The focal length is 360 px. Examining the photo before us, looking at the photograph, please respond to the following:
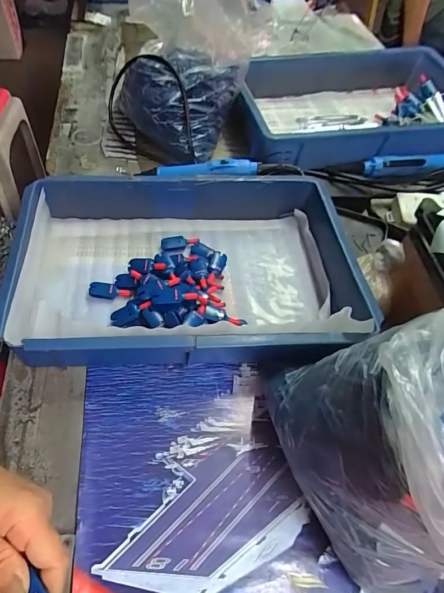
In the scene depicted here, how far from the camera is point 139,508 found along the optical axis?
0.33 m

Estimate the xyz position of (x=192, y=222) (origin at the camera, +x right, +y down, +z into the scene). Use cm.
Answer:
(-5.7, -11.0, 57.9)

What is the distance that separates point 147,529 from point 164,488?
42mm

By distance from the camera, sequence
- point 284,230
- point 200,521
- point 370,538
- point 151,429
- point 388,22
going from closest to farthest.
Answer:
point 370,538 → point 200,521 → point 151,429 → point 284,230 → point 388,22

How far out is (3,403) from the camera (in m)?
0.36

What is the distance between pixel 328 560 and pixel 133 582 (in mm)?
188

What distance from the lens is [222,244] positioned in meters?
0.57

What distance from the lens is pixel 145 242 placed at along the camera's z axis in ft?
1.78

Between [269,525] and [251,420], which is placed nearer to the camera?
[269,525]

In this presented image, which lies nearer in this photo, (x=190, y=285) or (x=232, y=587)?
(x=232, y=587)

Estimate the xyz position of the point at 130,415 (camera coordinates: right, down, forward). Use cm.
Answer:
(-11.1, 14.1, 38.8)

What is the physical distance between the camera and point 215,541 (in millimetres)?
330

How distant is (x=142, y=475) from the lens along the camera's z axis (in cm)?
35.1

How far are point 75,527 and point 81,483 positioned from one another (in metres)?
0.04

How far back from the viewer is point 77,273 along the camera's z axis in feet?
1.57

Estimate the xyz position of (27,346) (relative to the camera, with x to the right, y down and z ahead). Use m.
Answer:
(-0.206, 0.054, 0.335)

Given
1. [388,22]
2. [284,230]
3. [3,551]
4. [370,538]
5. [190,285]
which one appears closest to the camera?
[3,551]

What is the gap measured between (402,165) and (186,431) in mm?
559

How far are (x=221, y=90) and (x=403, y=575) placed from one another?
68.3cm

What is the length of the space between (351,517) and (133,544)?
198mm

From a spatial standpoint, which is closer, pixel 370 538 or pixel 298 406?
pixel 370 538

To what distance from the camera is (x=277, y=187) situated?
0.57 meters

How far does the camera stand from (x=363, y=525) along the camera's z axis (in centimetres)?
28.5
